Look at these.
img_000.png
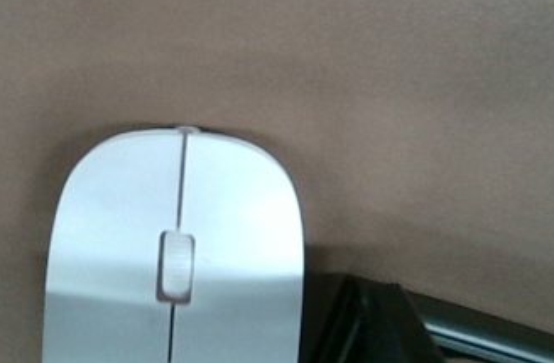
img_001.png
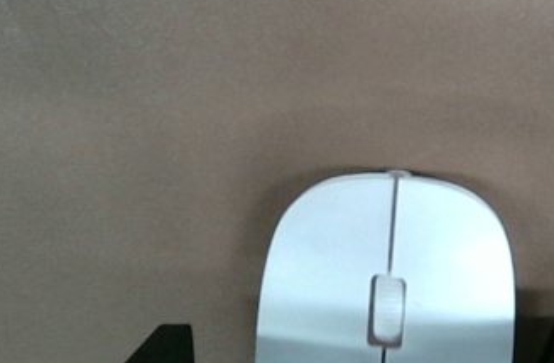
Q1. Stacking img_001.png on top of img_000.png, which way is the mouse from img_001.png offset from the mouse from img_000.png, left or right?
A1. right

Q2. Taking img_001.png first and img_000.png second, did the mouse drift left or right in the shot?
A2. left

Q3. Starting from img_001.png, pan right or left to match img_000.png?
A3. right

